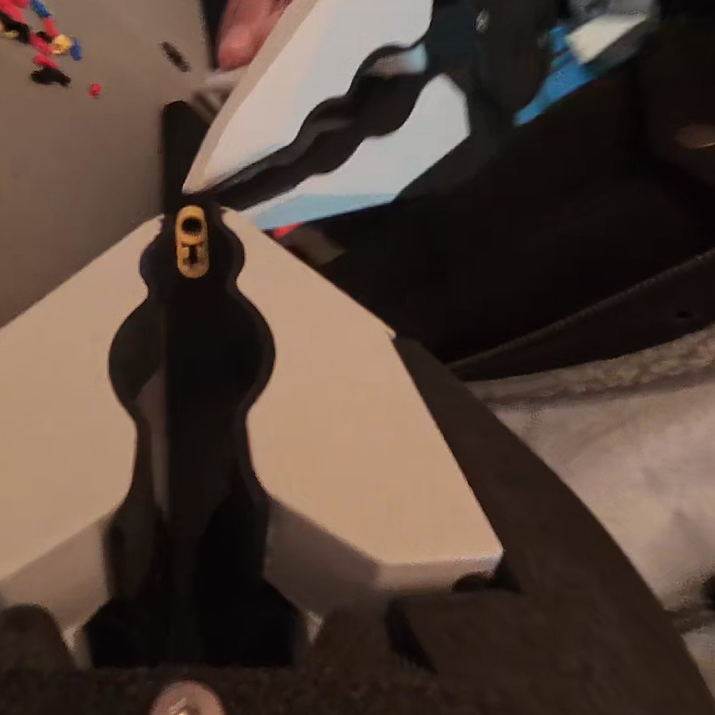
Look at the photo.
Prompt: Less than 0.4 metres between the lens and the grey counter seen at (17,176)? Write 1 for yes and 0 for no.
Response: 1

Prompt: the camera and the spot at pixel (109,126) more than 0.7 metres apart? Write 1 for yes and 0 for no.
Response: 0

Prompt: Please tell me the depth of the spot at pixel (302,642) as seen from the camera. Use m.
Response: Roughly 0.223 metres.

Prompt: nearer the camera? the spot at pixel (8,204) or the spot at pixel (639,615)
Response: The spot at pixel (639,615) is closest.

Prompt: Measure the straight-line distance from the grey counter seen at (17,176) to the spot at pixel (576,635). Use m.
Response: Around 0.261 metres, point to point.

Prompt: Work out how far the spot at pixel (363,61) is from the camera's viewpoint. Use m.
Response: Somewhere near 0.168 metres.

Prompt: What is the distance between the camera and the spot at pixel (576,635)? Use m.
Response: Roughly 0.070 metres.

